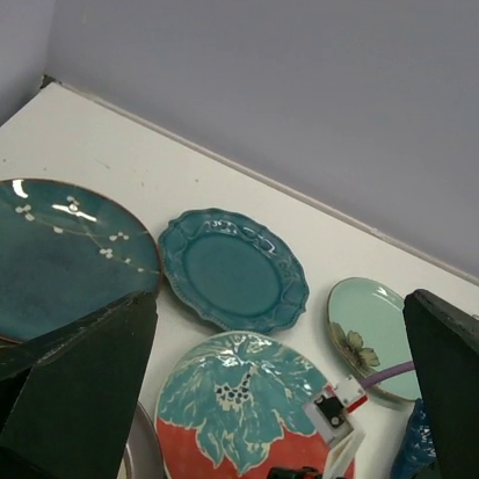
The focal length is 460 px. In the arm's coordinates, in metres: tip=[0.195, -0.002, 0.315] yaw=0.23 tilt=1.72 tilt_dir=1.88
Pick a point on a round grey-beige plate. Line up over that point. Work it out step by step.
Round grey-beige plate: pixel (144, 461)
Going straight down, the gripper lands: below the picture
Error right in the picture ≈ 0.023 m
Error up in the picture ≈ 0.066 m
Picture right, in the arm's axes = (cos(yaw), sin(yaw)) = (cos(0.23), sin(0.23)) = (0.974, 0.228)
Picture up, in the arm's axes = (-sin(yaw), cos(yaw)) = (-0.228, 0.974)
Move = error right · picture right + error up · picture up = 0.023 · (0.974, 0.228) + 0.066 · (-0.228, 0.974) = (0.007, 0.070) m
Target = tip + move = (0.195, -0.002) + (0.007, 0.070) = (0.202, 0.068) m
Length of the move = √(0.007² + 0.070²) = 0.070 m
Lined up before moving (within 0.02 m)? 0.070 ≥ 0.02, so no
